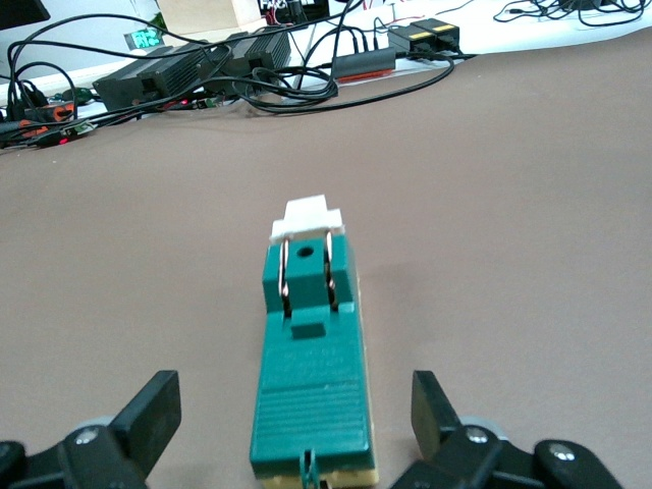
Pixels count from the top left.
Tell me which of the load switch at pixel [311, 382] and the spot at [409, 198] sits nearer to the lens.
load switch at pixel [311, 382]

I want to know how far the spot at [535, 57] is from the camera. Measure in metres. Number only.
0.503

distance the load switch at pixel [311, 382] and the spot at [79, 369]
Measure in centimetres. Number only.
15.3

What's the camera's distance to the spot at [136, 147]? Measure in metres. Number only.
0.506

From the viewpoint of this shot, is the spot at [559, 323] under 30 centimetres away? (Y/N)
Y

